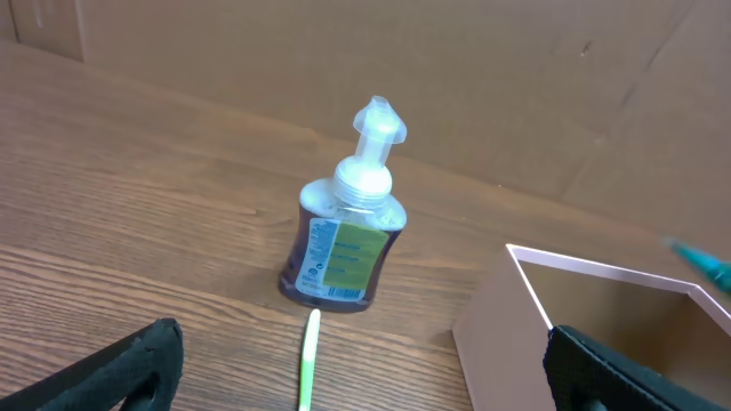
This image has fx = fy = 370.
Please estimate the fingertips' distance from the green toothbrush @ (308, 360).
a. 0.18 m
b. 0.10 m
a
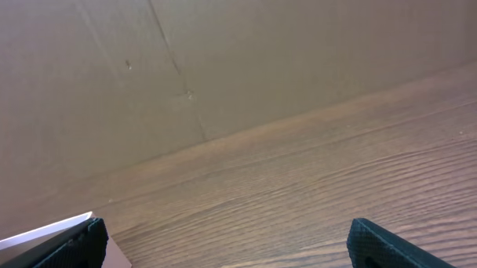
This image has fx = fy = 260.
Please estimate the fingertips' distance from the container @ (34, 234).
a. 0.35 m
b. 0.16 m
a
